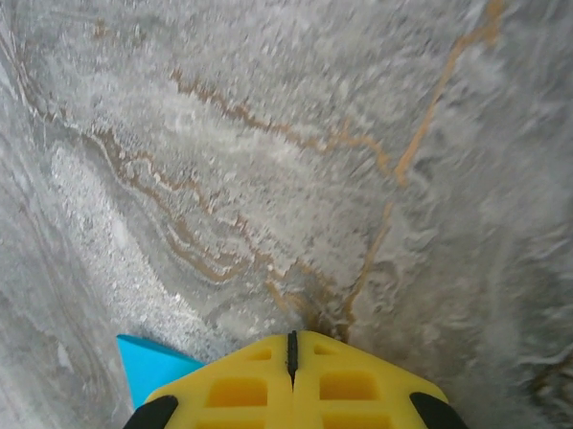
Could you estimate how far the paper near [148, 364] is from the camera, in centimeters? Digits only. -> 14.4
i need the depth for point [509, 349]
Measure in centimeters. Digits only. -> 6.5
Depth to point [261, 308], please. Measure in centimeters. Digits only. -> 10.4
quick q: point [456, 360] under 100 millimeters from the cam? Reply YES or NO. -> YES.
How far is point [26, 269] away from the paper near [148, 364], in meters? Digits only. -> 0.148
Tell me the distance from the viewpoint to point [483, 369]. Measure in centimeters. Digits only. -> 6.9
